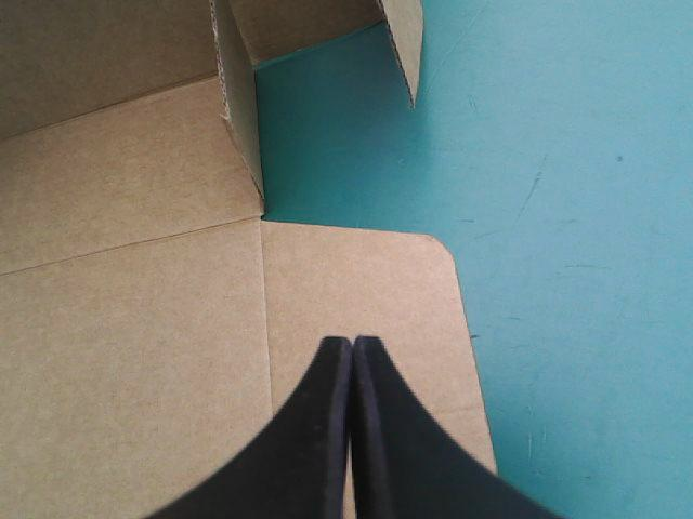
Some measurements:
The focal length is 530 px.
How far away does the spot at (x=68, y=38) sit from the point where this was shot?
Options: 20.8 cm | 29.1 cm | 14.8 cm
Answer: 29.1 cm
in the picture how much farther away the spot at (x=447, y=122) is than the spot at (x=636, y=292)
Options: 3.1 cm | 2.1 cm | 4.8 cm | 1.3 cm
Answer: 4.8 cm
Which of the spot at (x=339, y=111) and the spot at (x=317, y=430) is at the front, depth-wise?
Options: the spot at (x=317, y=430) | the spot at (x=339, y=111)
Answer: the spot at (x=317, y=430)
